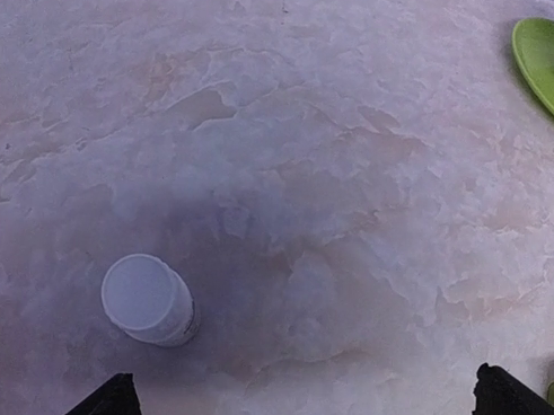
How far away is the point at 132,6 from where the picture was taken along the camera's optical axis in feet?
0.922

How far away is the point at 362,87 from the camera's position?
25.6cm

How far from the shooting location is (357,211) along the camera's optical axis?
21.9 centimetres

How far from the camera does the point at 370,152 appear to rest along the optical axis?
0.771ft

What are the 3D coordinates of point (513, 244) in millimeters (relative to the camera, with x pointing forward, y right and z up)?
(216, 146, -23)

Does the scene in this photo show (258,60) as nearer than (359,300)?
No

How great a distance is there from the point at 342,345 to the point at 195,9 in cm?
25.9

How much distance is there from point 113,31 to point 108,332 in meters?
0.218

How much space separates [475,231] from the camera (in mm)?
218

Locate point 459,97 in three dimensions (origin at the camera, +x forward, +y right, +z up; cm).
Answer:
(26.1, 13.2, 8.0)

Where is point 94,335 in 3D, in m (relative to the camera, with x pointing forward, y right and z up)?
(0.182, -0.094, -0.065)

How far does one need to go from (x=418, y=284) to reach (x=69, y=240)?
7.57 inches

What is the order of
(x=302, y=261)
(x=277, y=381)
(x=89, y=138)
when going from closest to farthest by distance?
(x=277, y=381) → (x=302, y=261) → (x=89, y=138)

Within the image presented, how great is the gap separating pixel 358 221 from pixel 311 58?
12.4 cm

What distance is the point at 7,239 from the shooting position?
0.650 ft

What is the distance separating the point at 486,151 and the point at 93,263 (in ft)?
0.831

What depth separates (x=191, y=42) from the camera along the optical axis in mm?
265

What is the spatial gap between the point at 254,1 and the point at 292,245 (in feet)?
0.660

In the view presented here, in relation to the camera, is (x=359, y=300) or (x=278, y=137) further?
(x=278, y=137)

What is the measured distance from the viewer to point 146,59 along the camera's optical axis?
0.256 metres

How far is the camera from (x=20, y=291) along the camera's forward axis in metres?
0.187

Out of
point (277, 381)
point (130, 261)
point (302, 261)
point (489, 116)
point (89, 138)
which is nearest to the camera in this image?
point (130, 261)

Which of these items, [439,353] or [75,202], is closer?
[439,353]
